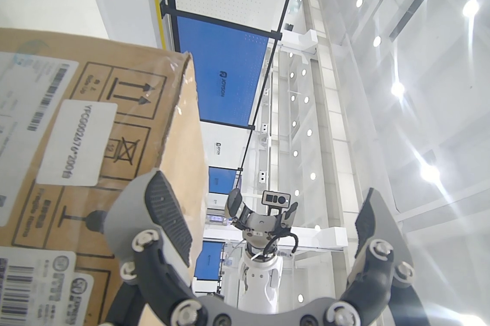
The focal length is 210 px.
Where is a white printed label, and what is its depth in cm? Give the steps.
Pixel: (74, 156)
Edge pixels: (50, 136), (104, 150)
Size in the image = √((104 − 50)² + (150 − 136)²) = 56 px
Physical size ≈ 3.0 cm
Depth = focal length × physical size ÷ size in the image = 210 × 3.0 ÷ 56 = 11.2 cm
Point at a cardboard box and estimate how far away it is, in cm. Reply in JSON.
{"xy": [104, 69], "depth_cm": 12.1}
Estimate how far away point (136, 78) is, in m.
0.124
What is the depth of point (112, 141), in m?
0.109
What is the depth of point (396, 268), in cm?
7.7
